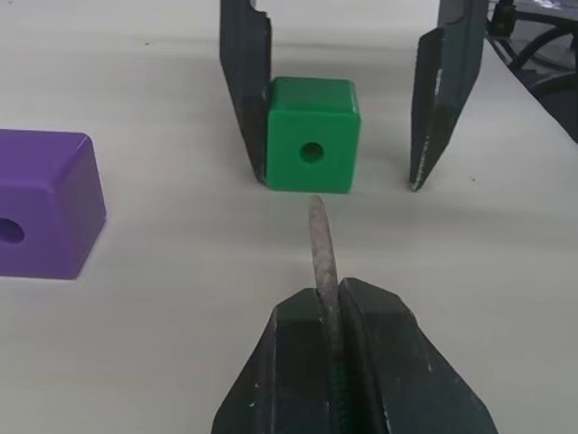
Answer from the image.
Q: how much further back is the spot at pixel (137, 425) compared to the spot at pixel (384, 349)
A: Approximately 30mm
Q: Give me the range from the camera to the dark green block located at (311, 137).
A: Approximately 163mm
Q: Of the two, the spot at pixel (232, 292) and the spot at pixel (172, 198), which is closest to the camera?
A: The spot at pixel (232, 292)
Q: Tell me the distance between the spot at pixel (232, 292) and the spot at pixel (473, 322).
A: Approximately 62mm
Q: Give me the difference in range between the spot at pixel (327, 194) and the spot at pixel (473, 322), the first being farther.
A: Approximately 47mm
Q: Calculate the distance from the dark green block located at (311, 137) to the spot at pixel (56, 220).
A: Approximately 79mm
Q: Distance of the spot at pixel (56, 220) from camera < 70mm? Answer yes or no.
A: No
Q: How far would I have to move to get from the spot at pixel (384, 349) to the spot at pixel (137, 425) in a straight line?
A: Approximately 58mm
